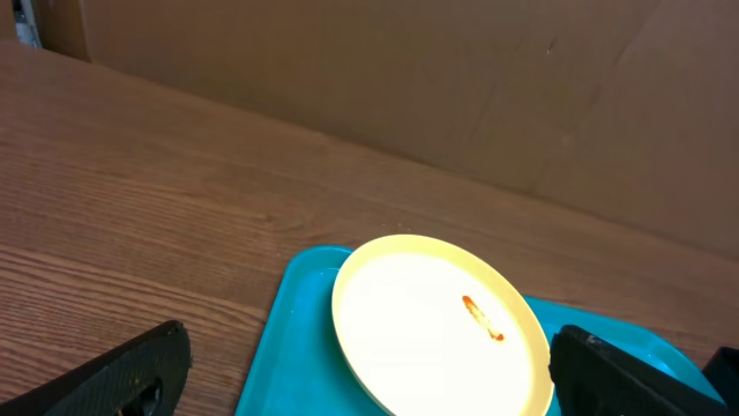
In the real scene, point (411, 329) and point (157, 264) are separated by 211 mm, point to point.
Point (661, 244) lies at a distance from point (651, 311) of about 258 mm.
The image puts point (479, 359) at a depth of 304 mm.
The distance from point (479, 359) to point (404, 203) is 239 mm.
